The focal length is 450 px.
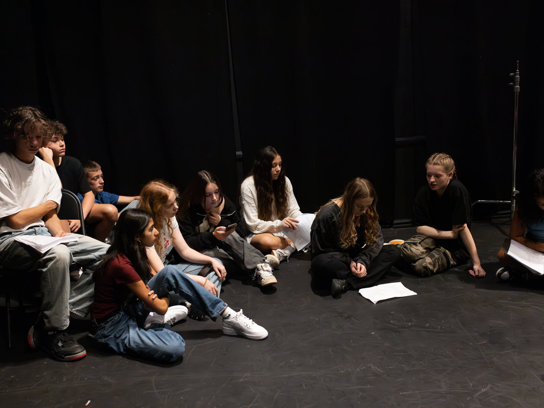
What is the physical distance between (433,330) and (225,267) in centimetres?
154

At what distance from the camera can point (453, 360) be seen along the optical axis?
219 centimetres

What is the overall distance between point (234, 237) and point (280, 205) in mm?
622

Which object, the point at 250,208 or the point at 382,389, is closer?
the point at 382,389

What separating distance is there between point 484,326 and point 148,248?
2006mm

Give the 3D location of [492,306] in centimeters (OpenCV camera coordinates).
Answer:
(134, 62, 271)

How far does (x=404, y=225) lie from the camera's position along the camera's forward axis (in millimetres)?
4446

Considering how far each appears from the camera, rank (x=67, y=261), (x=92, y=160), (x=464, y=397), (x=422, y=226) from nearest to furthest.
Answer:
(x=464, y=397) < (x=67, y=261) < (x=422, y=226) < (x=92, y=160)

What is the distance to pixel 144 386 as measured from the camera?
2.15 metres

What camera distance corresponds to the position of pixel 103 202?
3688 millimetres

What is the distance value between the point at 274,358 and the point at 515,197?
231 centimetres

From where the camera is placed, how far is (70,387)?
2.18 metres

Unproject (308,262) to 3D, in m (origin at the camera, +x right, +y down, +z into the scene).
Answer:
(0.30, 0.47, 3.66)

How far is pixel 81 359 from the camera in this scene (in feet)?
7.90

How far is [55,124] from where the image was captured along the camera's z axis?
3285mm

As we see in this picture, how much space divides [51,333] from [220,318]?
94cm

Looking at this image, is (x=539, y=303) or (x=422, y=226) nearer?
(x=539, y=303)

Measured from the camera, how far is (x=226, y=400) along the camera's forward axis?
6.62 feet

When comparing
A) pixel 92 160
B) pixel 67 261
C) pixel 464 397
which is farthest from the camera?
pixel 92 160

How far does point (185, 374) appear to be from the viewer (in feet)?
7.29

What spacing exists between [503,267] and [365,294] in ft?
3.29

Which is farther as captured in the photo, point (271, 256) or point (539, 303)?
point (271, 256)

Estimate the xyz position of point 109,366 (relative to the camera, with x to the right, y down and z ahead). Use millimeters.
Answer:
(-840, 842, 2327)
